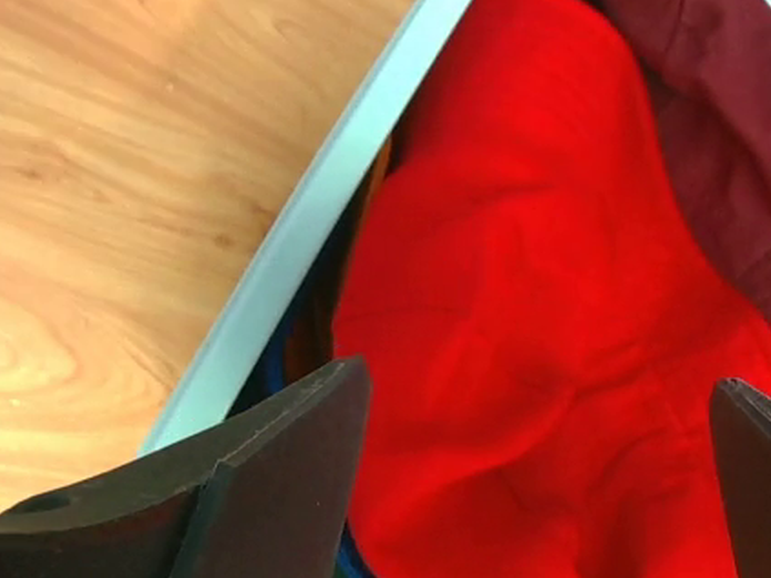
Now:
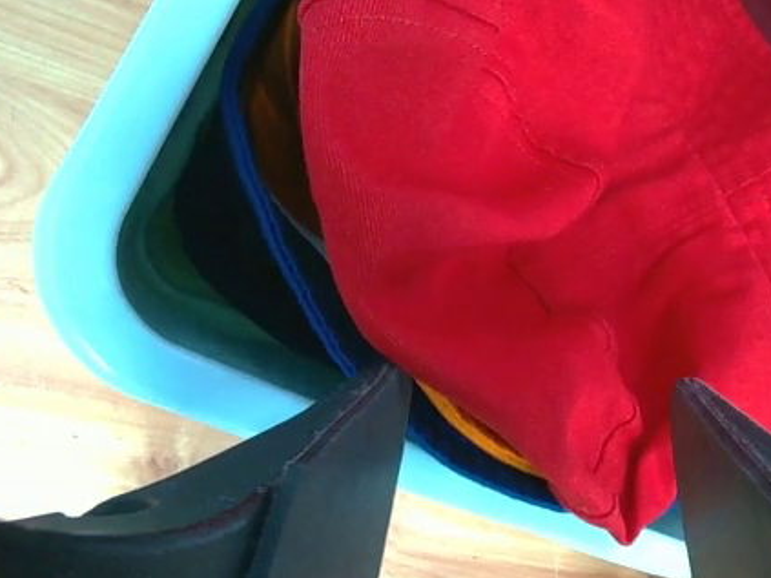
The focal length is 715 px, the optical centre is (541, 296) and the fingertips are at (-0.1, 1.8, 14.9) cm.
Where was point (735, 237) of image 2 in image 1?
[680, 442]
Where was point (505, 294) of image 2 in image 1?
[483, 506]
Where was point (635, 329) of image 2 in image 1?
[592, 525]
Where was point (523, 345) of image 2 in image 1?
[494, 554]
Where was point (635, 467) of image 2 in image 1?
out of view
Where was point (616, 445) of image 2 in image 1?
out of view
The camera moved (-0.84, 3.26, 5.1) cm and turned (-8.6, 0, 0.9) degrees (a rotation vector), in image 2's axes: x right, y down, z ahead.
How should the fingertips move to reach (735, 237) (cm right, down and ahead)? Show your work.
Same point in image 1: (680, 442)
Lens distortion: small
Corrected for the turn = (680, 442) rotated by (8.6, 0, -0.9) degrees = (679, 331)
Parallax in y = 331 - 237 = 94 px
Pixels from centre = 331 - 296 = 35 px
Depth = (focal length · move down - pixels from centre · move ahead) / parallax = (715 · 3.26 - 35 · 5.1) / 94 = (2330.9 - 178.5) / 94 = 2152.4 / 94 = 22.9 cm
Right of the camera = (x - centre x) · depth / focal length = (735 - 541) · 22.9 / 715 = 6.2 cm
Down from the camera = (y - centre y) · depth / focal length = (237 - 296) · 22.9 / 715 = -1.9 cm
Offset = (right, down, depth) - fingertips = (6.2, -1.9, 22.9) - (-0.1, 1.8, 14.9) = (6.3, -3.7, 8.0) cm
Would closing now pinch that exact spot? no
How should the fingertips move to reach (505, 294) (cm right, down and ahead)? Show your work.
Same point in image 1: (483, 506)
Lens distortion: small
Corrected for the turn = (483, 506) rotated by (8.6, 0, -0.9) degrees = (487, 394)
Parallax in y = 394 - 294 = 100 px
Pixels from centre = 394 - 296 = 98 px
Depth = (focal length · move down - pixels from centre · move ahead) / parallax = (715 · 3.26 - 98 · 5.1) / 100 = (2330.9 - 499.8) / 100 = 1831.1 / 100 = 18.3 cm
Right of the camera = (x - centre x) · depth / focal length = (505 - 541) · 18.3 / 715 = -0.9 cm
Down from the camera = (y - centre y) · depth / focal length = (294 - 296) · 18.3 / 715 = -0.1 cm
Offset = (right, down, depth) - fingertips = (-0.9, -0.1, 18.3) - (-0.1, 1.8, 14.9) = (-0.8, -1.9, 3.4) cm
Would closing now pinch that exact spot? no
